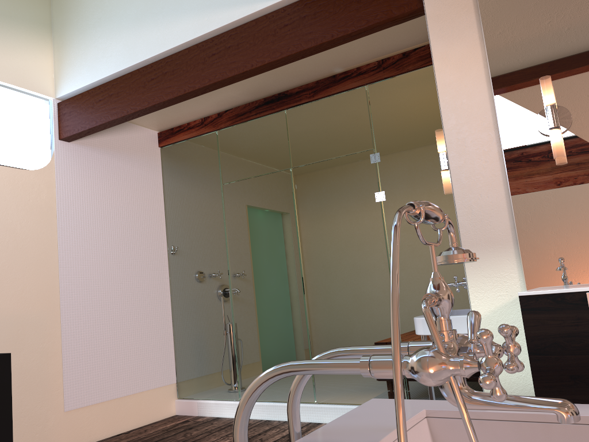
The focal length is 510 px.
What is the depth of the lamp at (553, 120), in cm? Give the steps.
Endpoints: (548, 75), (566, 164)
Real size: about 35.7 cm
Size in pixels = sqrt((566 - 548)^2 + (164 - 75)^2) = 91 px
Depth = focal length * real size / size in pixels = 510 * 35.7 / 91 = 200.1 cm
